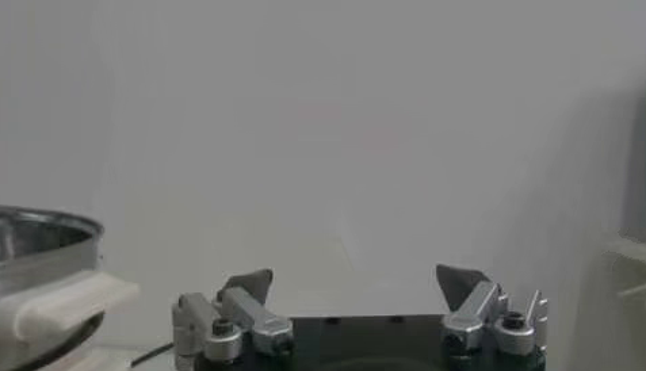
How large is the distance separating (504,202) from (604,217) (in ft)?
0.467

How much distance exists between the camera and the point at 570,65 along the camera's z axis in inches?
22.86

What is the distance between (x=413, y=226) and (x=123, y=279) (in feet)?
1.364

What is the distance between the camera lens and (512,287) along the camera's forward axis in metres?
0.615

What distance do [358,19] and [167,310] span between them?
0.484 m

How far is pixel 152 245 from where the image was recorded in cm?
63.7

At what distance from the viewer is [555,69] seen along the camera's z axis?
1.910 ft

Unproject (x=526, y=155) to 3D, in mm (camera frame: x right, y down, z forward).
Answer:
(278, -42, 596)

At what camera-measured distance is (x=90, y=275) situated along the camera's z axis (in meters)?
0.331

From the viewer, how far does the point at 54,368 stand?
0.303 meters

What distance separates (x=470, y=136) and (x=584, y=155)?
160 millimetres

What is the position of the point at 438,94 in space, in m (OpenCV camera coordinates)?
(0.156, -0.123, 0.593)

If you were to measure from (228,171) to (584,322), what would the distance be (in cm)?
54.4

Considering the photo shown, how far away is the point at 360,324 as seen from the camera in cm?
16.8

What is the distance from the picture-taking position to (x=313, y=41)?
0.595 m

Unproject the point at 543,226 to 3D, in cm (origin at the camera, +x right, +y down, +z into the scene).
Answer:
(30.7, 5.7, 60.4)

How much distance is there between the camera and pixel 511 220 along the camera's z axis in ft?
1.986

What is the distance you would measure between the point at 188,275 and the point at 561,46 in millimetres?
600
